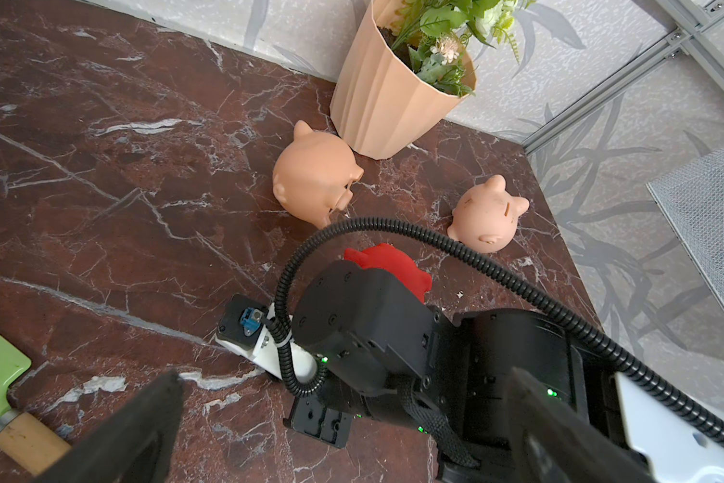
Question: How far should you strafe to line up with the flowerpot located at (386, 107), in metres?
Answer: right 0.067 m

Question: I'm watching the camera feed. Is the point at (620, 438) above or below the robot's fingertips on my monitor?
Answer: below

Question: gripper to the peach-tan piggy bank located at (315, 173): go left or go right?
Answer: left

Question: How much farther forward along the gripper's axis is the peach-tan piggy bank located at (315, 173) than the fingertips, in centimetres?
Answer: 30.2 cm

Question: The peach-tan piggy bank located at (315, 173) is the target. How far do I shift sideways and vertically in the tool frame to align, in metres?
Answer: left 0.030 m, down 0.056 m

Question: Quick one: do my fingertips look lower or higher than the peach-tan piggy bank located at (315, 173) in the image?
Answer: lower

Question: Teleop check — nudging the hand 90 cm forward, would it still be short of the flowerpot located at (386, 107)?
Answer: no

